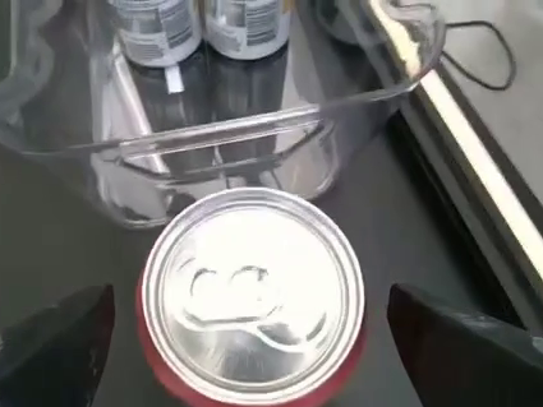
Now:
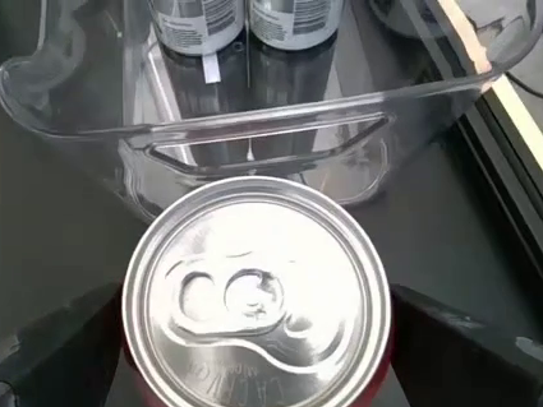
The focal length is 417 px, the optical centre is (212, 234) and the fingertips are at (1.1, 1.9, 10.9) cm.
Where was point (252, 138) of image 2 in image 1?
[218, 145]
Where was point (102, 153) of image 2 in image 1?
[77, 166]
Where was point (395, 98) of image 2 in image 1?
[341, 106]
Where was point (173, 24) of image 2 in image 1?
[135, 40]
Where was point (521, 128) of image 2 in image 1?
[451, 124]
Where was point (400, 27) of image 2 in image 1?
[344, 36]
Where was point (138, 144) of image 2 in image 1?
[109, 157]
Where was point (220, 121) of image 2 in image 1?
[187, 133]
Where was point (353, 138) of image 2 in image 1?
[309, 139]
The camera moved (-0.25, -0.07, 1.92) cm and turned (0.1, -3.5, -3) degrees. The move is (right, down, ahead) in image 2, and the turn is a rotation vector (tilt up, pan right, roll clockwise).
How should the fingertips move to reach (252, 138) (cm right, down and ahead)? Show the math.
In image 1: (218, 145)
Lens distortion: small
Corrected for the turn = (218, 145) rotated by (-0.1, 3.5, 3) degrees = (248, 147)
Parallax in y = 147 - 138 = 9 px, too small to triangulate
Estimated depth ≈ 14.4 cm
Right of the camera = (x - centre x) × depth / focal length = (252 - 212) × 14.4 / 417 = 1.4 cm
Down from the camera = (y - centre y) × depth / focal length = (138 - 234) × 14.4 / 417 = -3.3 cm
From the fingertips = (right, down, depth) - fingertips = (1.4, -3.3, 14.4) - (1.1, 1.9, 10.9) = (0.3, -5.2, 3.5) cm
Would closing now pinch that exact spot? no
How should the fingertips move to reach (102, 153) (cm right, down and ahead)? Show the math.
In image 1: (77, 166)
Lens distortion: small
Corrected for the turn = (77, 166) rotated by (-0.1, 3.5, 3) degrees = (108, 162)
Parallax in y = 162 - 153 = 9 px, too small to triangulate
Estimated depth ≈ 13.8 cm
Right of the camera = (x - centre x) × depth / focal length = (102 - 212) × 13.8 / 417 = -3.6 cm
Down from the camera = (y - centre y) × depth / focal length = (153 - 234) × 13.8 / 417 = -2.7 cm
From the fingertips = (right, down, depth) - fingertips = (-3.6, -2.7, 13.8) - (1.1, 1.9, 10.9) = (-4.7, -4.6, 2.9) cm
Would closing now pinch that exact spot? no
